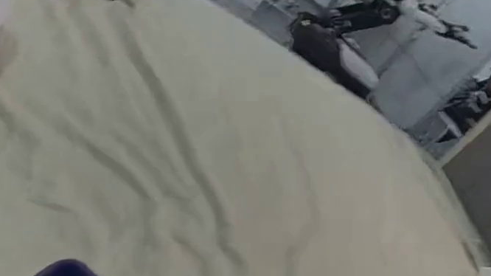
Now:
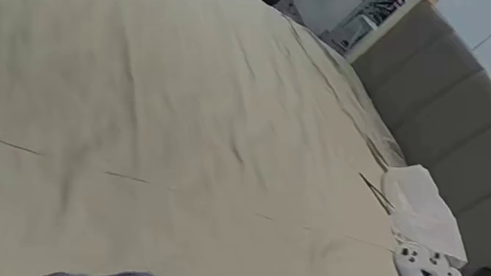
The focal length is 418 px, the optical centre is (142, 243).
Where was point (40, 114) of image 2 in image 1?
[262, 213]
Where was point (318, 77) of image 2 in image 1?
[422, 183]
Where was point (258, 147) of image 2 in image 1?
[394, 250]
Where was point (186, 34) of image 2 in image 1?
[333, 145]
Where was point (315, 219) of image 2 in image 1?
out of view
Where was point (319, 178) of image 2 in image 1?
out of view
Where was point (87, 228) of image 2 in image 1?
out of view
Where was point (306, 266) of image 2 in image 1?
out of view
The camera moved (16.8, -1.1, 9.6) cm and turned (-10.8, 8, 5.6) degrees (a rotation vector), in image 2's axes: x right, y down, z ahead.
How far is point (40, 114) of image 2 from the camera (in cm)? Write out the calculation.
In image 1: (262, 213)
Lens distortion: too large to triangulate
Depth ≈ 39.4 cm
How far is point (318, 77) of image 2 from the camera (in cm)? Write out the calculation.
In image 1: (422, 183)
Lens distortion: too large to triangulate
Depth ≈ 92.0 cm
